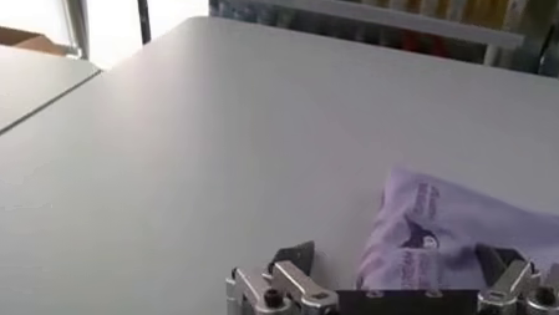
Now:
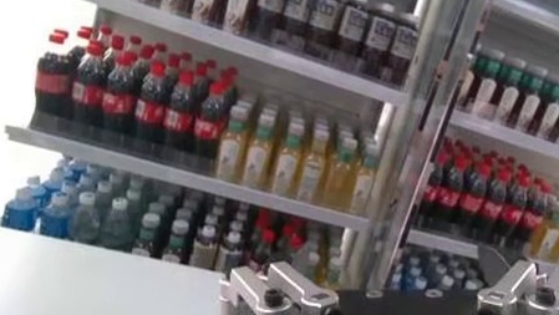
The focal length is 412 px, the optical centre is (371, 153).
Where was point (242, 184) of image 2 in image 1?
[388, 7]
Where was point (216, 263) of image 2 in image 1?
hidden
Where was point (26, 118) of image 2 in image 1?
out of view
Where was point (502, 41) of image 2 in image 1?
out of view
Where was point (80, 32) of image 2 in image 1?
out of view
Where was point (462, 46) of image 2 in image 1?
out of view
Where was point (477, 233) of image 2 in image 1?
out of view
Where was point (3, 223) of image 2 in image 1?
hidden
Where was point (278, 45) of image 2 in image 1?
out of view
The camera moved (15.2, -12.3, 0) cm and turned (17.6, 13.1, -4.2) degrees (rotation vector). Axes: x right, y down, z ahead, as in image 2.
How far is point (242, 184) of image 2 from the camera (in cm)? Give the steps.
Match in image 1: (388, 7)
Lens distortion: small
Corrected for the turn = (388, 7) rotated by (-17.6, -13.1, 4.2) degrees = (300, 137)
Parallax in x = 300 − 242 = 58 px
Pixels from centre = 300 − 371 = -71 px
Depth = (focal length × move right − pixels from centre × move ahead) ÷ parallax = (412 × 15.2 − (-71) × 0) ÷ 58 = (6262.4 − 0) ÷ 58 = 6262.4 ÷ 58 = 108.0 cm
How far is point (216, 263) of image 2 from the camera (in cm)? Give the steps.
Match in image 1: hidden, so can't triangulate
Depth ≈ 108.2 cm
